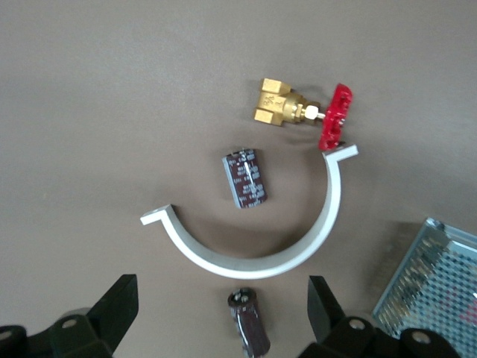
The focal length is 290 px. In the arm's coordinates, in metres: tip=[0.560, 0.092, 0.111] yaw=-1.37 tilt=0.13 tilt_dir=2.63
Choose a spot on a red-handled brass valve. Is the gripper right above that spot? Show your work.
Red-handled brass valve: pixel (297, 111)
Going straight down, the gripper lands at: (240, 223)
Error right in the image ~ 0.050 m
Error up in the image ~ 0.103 m
Image right, in the arm's axes = (cos(yaw), sin(yaw)) = (cos(-1.37), sin(-1.37)) = (0.199, -0.980)
Image up, in the arm's axes = (-sin(yaw), cos(yaw)) = (0.980, 0.199)
Move = error right * image right + error up * image up = 0.050 * (0.199, -0.980) + 0.103 * (0.980, 0.199) = (0.111, -0.029) m
New position = tip + move = (0.560, 0.092) + (0.111, -0.029) = (0.671, 0.063) m
Distance to move = sqrt(0.111**2 + (-0.029)**2) = 0.115 m
Lined up (within 0.02 m)? 0.115 >= 0.02, so no
